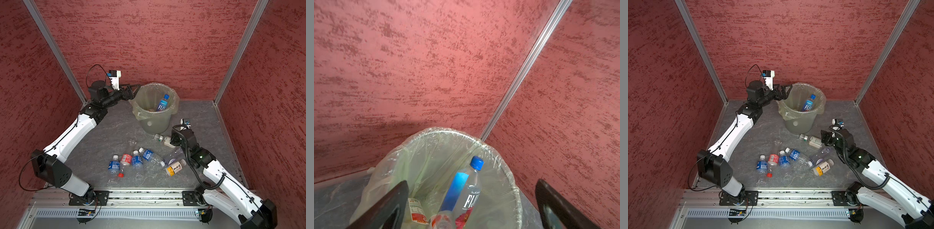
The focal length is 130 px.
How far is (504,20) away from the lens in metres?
0.425

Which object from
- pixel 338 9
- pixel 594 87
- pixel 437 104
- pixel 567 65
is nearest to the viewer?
pixel 338 9

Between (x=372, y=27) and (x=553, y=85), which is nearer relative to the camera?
(x=372, y=27)

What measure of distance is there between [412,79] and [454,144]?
20.8cm

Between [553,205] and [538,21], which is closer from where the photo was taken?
[553,205]

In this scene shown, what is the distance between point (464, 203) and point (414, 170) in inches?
6.03

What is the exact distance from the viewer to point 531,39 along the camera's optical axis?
592mm

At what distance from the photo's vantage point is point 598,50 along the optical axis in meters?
0.500

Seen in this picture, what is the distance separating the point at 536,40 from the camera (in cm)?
62.5

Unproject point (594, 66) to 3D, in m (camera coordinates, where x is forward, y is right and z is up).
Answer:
(0.510, 0.525, 0.186)

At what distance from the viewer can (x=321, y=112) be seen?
0.295 metres

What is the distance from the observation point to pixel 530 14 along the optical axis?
482 mm

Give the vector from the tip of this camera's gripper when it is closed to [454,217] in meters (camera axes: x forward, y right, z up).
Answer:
(0.166, -0.026, -0.143)

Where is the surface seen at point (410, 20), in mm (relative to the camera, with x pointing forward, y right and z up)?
(281, -122, 188)

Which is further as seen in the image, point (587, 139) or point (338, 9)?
point (587, 139)

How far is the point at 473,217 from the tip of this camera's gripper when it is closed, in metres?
0.321

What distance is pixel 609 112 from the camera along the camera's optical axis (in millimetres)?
485

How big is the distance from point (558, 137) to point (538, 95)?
0.218 metres

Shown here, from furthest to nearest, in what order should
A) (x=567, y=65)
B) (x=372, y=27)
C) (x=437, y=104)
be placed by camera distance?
(x=567, y=65)
(x=437, y=104)
(x=372, y=27)

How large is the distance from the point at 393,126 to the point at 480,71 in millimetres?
357

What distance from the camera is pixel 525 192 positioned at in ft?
2.410

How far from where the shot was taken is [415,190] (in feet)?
1.354

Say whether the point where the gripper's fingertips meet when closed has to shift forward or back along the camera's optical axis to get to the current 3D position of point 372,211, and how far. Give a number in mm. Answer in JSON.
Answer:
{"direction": "back", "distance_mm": 26}

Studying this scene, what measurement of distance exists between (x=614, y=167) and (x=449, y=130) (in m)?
0.653

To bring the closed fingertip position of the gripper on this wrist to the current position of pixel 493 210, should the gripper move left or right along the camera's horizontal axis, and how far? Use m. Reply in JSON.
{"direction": "right", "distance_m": 0.060}

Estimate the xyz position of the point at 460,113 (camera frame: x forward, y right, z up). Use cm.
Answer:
(59.9, -3.1, 0.5)

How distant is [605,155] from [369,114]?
84.5 cm
